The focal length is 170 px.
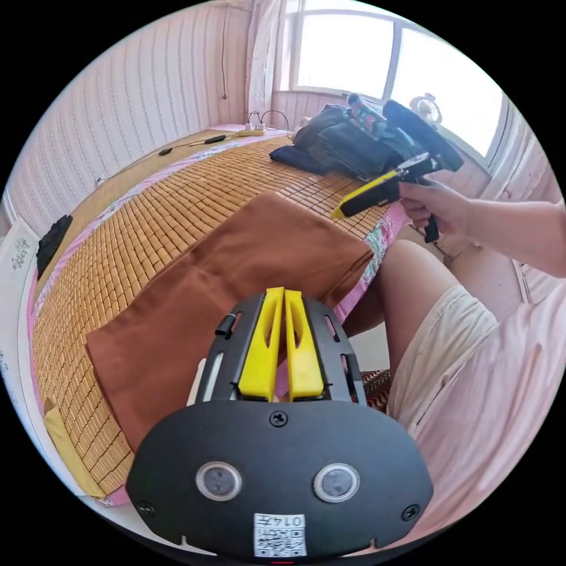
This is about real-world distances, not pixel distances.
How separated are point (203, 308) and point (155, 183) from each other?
0.78 m

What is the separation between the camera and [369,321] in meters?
0.51

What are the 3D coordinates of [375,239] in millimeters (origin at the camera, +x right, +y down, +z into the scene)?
(254, -138, 408)

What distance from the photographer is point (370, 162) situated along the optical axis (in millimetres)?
444

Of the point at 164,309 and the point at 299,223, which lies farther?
the point at 299,223

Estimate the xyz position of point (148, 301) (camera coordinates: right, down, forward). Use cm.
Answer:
(-27.6, 2.6, 26.9)

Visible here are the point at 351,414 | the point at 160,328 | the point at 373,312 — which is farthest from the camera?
the point at 373,312

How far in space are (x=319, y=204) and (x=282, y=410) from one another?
0.51 m

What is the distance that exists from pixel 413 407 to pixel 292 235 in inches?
15.63

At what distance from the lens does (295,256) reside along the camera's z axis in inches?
12.82

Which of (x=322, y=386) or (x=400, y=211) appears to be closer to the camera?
(x=322, y=386)

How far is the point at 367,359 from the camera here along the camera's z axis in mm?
788

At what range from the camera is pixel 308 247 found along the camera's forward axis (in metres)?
0.34

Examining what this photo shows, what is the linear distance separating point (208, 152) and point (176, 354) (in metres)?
1.07

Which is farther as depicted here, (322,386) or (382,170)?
(382,170)

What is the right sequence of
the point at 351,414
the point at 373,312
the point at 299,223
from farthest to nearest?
the point at 373,312 > the point at 299,223 > the point at 351,414

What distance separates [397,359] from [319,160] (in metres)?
0.72

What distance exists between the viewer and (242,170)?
0.57m

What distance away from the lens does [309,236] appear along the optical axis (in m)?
0.36

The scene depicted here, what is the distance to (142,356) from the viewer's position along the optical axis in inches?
8.97

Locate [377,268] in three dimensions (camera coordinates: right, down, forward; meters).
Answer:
(0.246, -0.053, 0.396)

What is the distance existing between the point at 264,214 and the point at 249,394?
38.3cm

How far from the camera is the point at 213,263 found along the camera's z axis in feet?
1.03
